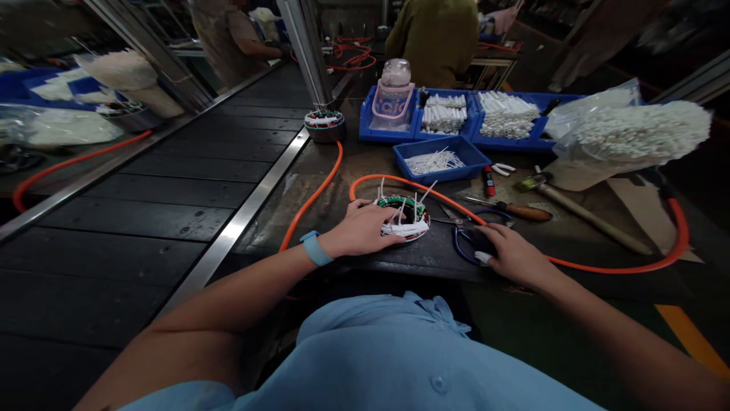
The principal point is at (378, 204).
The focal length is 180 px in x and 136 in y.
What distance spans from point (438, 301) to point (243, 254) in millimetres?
428

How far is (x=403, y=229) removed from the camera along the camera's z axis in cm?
29.0

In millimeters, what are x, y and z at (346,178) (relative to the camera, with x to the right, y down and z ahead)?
(-84, -90, 467)

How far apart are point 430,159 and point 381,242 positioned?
351mm

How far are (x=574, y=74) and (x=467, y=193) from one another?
2826 mm

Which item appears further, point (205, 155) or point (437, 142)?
point (205, 155)

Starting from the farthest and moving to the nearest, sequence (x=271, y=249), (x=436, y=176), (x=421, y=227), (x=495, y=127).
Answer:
1. (x=495, y=127)
2. (x=436, y=176)
3. (x=271, y=249)
4. (x=421, y=227)

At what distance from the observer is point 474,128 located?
18.91 inches

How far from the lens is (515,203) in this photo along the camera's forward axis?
424 mm

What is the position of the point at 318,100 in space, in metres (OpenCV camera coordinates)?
(-0.182, -0.414, 0.537)

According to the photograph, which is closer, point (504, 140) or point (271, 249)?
point (271, 249)

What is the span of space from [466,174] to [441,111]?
0.895 ft

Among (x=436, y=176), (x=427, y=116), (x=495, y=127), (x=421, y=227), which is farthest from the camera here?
(x=427, y=116)

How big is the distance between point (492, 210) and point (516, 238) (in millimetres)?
108

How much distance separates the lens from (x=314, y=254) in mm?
219

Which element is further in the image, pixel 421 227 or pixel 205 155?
pixel 205 155

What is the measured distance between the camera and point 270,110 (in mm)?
706

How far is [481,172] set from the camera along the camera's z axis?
1.554 ft

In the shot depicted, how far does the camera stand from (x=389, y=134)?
0.513 meters

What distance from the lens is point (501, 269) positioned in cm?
28.0

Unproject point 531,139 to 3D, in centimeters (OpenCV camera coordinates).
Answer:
(40.9, -23.0, 48.0)

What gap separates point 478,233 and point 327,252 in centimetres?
30.8

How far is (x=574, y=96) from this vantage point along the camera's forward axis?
1.681ft
